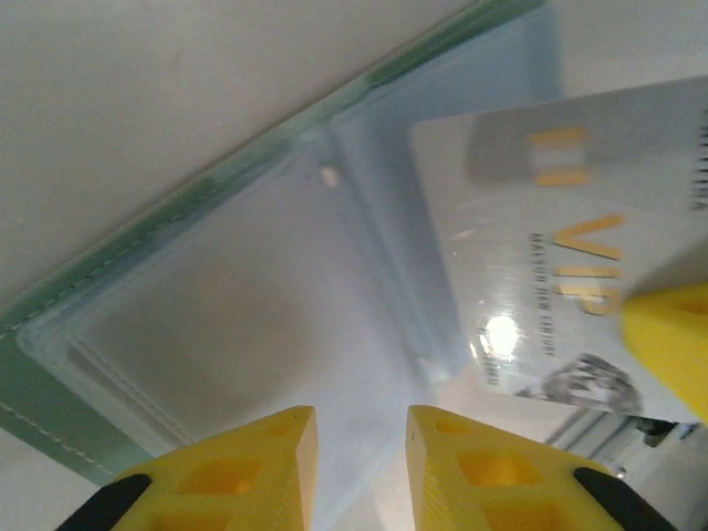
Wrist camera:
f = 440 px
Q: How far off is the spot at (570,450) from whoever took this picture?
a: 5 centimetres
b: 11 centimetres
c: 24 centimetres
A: c
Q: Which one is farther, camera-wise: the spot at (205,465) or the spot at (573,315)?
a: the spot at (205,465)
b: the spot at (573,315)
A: b
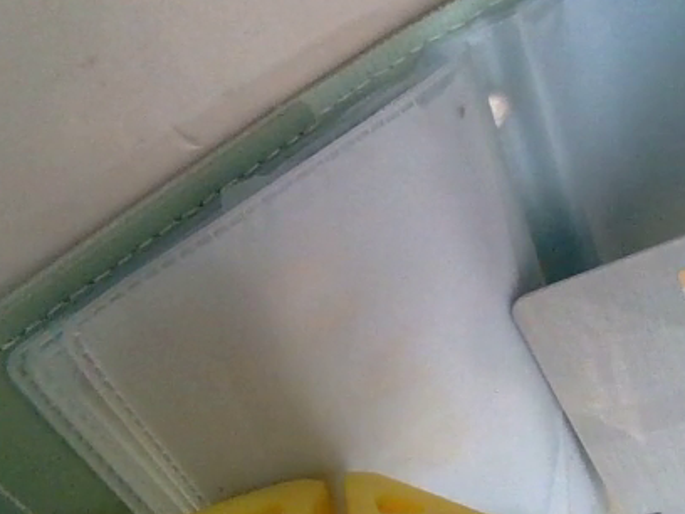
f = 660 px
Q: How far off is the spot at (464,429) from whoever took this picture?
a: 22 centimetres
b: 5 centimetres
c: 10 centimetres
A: c
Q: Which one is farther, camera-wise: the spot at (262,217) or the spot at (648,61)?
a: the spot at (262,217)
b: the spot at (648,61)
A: b
